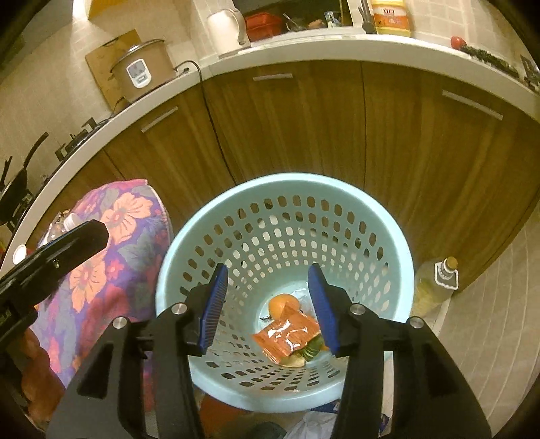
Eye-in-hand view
Operator: Say the depth of the spot at pixel (158, 203).
Robot: 0.25 metres
Operator: Guess how far the spot at pixel (153, 137) is from the lens.
Robot: 0.54 metres
Operator: How far is the spot at pixel (182, 104) from where the picture was taken?
Robot: 0.56 metres
Operator: How far away from the viewer does the spot at pixel (134, 198) sit?
Robot: 0.25 metres
Operator: Tell me whether the spot at pixel (397, 152) is closer to the camera than the spot at pixel (329, 320). Yes or no?
Robot: No
Operator: The spot at pixel (98, 275) closer than 0.085 metres to the lens? Yes or no?
Robot: No
